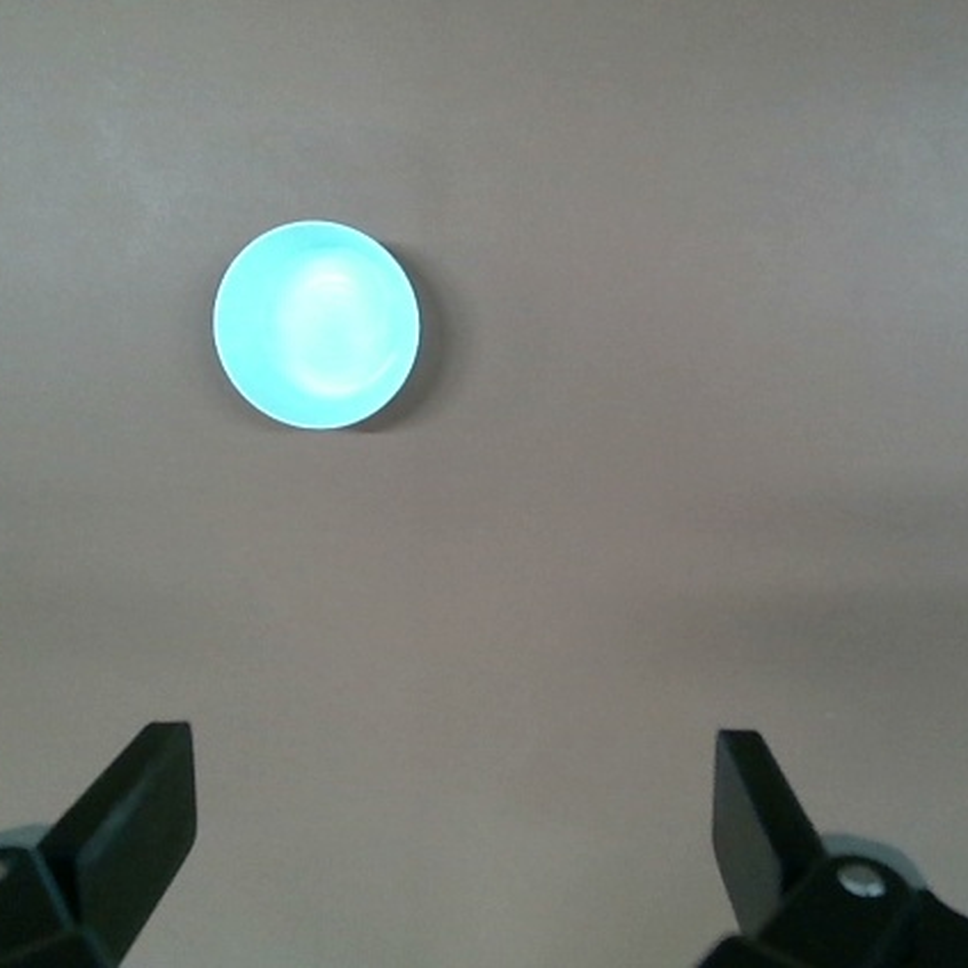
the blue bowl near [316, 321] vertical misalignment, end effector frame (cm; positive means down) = -7.7
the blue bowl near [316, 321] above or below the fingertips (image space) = above
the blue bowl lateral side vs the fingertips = left
